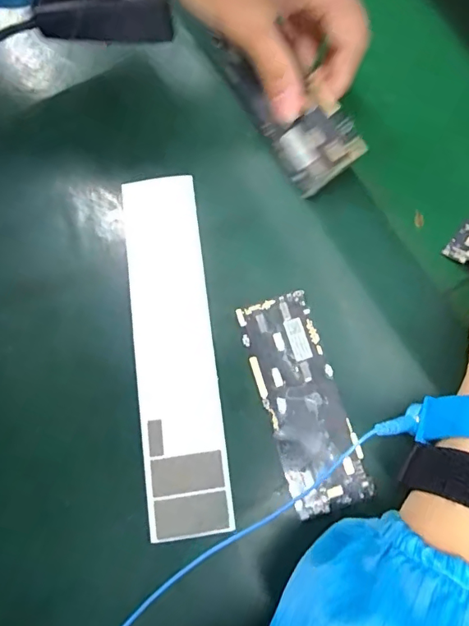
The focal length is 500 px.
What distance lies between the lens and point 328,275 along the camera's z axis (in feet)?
1.016

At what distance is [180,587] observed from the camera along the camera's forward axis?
0.287 metres

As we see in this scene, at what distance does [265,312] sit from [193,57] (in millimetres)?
191

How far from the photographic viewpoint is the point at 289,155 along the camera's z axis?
311 mm

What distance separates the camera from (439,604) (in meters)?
0.177

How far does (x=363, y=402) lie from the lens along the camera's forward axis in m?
0.288

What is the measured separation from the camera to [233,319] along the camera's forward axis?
30.7 centimetres

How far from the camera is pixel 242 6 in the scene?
10.09 inches

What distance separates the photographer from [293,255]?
0.313 m

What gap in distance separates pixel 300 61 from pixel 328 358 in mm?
181

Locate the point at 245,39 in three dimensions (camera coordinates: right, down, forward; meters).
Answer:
(0.008, -0.152, 0.270)

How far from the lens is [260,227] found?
0.319 m

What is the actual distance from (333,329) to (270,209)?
0.287 ft

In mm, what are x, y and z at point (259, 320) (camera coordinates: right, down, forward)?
(18, 3, 305)

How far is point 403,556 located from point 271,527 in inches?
3.86

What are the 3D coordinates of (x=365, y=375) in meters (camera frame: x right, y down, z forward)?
(0.080, 0.036, 0.293)

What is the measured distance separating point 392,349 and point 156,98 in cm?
23.7

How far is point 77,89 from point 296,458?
0.293m
